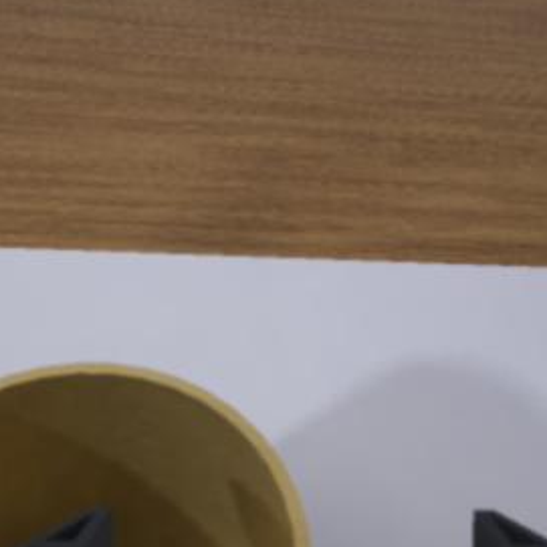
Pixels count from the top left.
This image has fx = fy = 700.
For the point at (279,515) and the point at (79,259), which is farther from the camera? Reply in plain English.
The point at (79,259) sits farther back.
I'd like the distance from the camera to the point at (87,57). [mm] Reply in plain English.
I'd say 1935mm.
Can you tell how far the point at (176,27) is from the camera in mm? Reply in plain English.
Around 2140mm.
